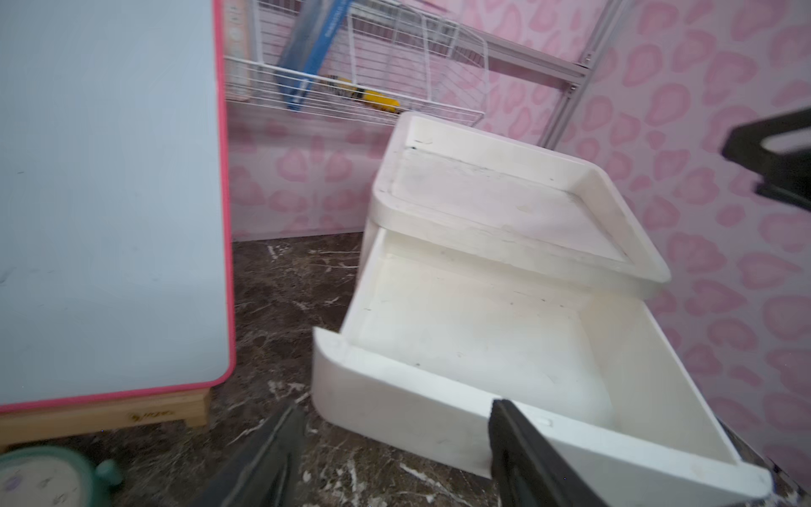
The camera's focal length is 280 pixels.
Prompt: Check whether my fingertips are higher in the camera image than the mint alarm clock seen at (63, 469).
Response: Yes.

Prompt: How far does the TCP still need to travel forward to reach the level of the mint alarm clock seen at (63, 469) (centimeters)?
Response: 7.0 centimeters.

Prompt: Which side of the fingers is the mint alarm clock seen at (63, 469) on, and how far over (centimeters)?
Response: Left by 27.4 centimeters.

